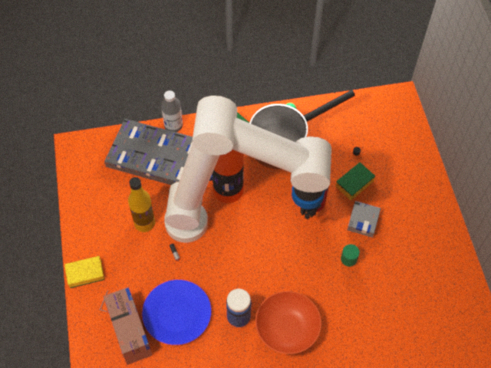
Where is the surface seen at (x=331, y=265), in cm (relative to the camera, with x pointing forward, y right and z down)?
(212.1, 23.8, 22.5)

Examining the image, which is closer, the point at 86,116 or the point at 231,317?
the point at 231,317

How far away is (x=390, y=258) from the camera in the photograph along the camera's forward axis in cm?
213.3

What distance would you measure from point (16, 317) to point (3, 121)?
0.89 m

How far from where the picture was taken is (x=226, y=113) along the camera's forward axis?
1712mm

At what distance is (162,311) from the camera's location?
204.8cm

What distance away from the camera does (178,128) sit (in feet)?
7.64

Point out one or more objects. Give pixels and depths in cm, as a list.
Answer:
- bottle (172, 112): 224.6 cm
- jar (238, 307): 192.7 cm

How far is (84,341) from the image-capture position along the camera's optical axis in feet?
6.59

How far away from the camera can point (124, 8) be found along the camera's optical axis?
11.775 feet

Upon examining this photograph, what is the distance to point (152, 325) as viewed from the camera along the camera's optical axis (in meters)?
2.02

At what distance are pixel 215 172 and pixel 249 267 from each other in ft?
0.91

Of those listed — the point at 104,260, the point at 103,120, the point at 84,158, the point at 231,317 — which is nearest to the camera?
the point at 231,317

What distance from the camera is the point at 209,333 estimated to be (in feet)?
6.63

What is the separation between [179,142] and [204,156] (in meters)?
0.50

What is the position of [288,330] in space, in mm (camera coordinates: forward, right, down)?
(2024, 114, 384)

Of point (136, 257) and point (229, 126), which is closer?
point (229, 126)

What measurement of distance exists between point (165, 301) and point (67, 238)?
0.34 meters
